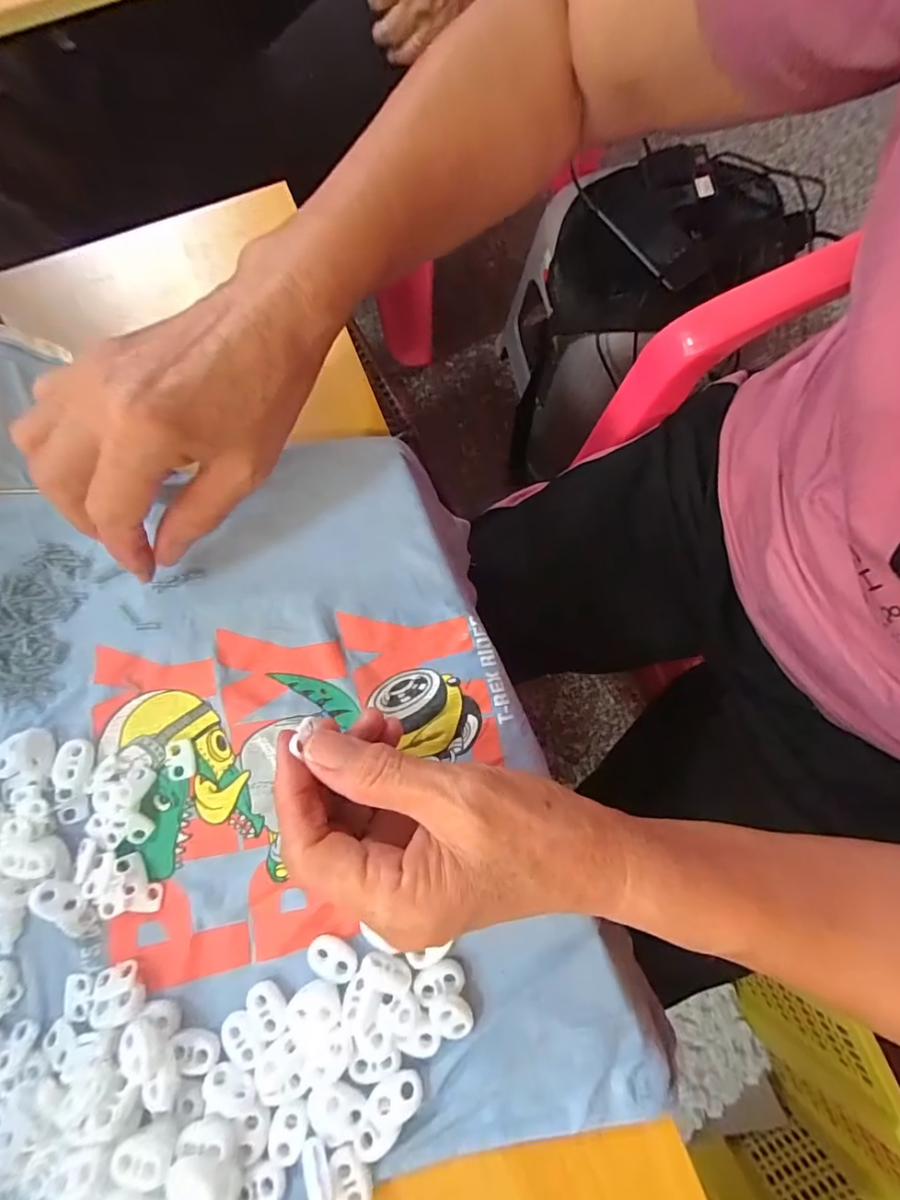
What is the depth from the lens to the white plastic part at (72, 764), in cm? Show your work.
Opposite edges: (74, 738), (74, 790)
Real size across the line of sight: about 2.5 cm
Size in pixels = 790 - 738 = 52 px
Focal length: about 520 px
Distance = focal length * real size / size in pixels = 520 * 2.5 / 52 = 25.0 cm
